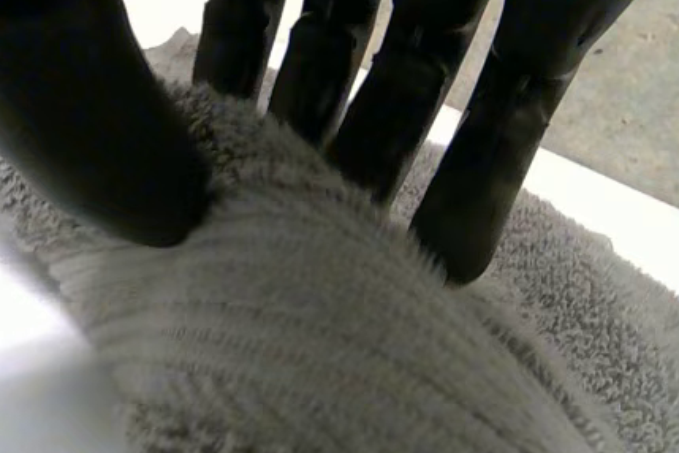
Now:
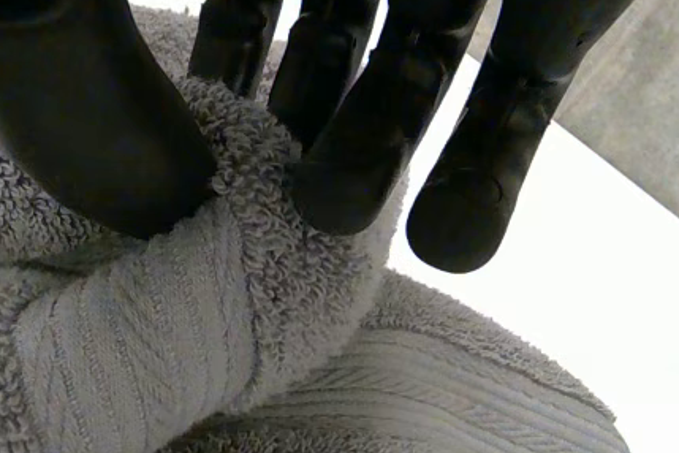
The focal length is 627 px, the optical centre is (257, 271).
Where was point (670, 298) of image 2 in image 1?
out of view
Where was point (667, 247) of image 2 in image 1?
out of view
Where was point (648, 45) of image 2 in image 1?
out of view
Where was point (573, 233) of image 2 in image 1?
out of view
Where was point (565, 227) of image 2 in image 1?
out of view
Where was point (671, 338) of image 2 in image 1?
out of view
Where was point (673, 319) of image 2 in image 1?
out of view
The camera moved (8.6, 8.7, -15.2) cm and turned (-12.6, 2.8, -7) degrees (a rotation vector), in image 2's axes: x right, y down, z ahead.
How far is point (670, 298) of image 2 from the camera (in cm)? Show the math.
Match in image 1: out of view, so can't triangulate
Depth ≈ 49.5 cm
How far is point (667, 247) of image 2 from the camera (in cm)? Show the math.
Match in image 1: out of view, so can't triangulate
Depth ≈ 54.1 cm
